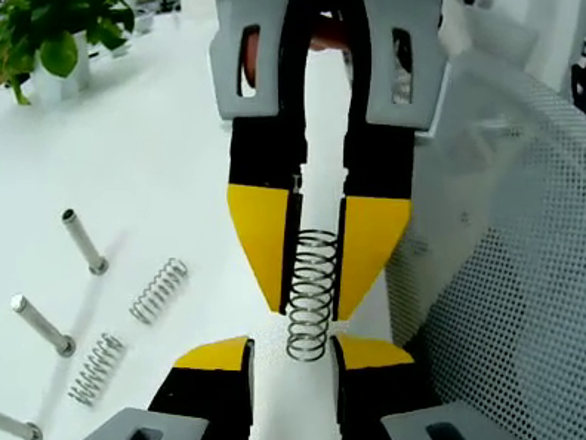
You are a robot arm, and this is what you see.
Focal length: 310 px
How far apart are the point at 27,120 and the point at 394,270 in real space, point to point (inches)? 26.5 inches
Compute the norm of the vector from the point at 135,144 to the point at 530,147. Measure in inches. 16.2 inches
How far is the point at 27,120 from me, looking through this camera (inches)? 17.0 inches
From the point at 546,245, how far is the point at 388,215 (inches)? 5.5 inches
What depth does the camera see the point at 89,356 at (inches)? 6.5 inches
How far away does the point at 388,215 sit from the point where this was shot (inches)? 3.8 inches
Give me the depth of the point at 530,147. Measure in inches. 6.5 inches
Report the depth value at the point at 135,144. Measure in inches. 13.9 inches
